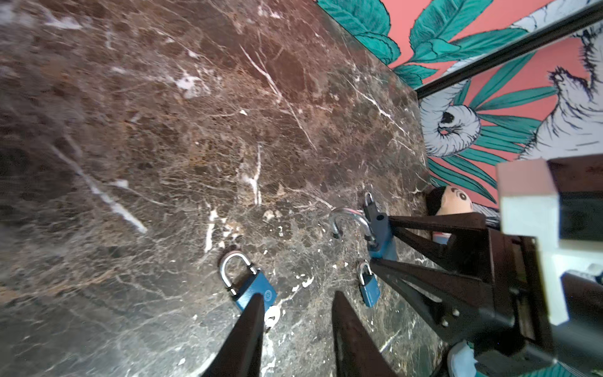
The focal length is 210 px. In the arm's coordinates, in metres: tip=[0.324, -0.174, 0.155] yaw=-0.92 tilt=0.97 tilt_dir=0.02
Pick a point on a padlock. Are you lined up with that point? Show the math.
Padlock: at (256, 284)
Where the gripper would land, going straight down: (193, 273)
Error right in the picture ≈ 0.058 m
Error up in the picture ≈ -0.014 m
Picture right, in the arm's axes = (cos(yaw), sin(yaw)) = (cos(-0.92), sin(-0.92)) = (0.606, -0.796)
Picture up, in the arm's axes = (-sin(yaw), cos(yaw)) = (0.796, 0.606)
Move = error right * picture right + error up * picture up = 0.058 * (0.606, -0.796) + (-0.014) * (0.796, 0.606) = (0.024, -0.055) m
Goal = tip + move = (0.324, -0.174) + (0.024, -0.055) = (0.348, -0.229) m
Distance to move = sqrt(0.024^2 + (-0.055)^2) = 0.060 m
Lined up (within 0.02 m)? 0.060 >= 0.02, so no
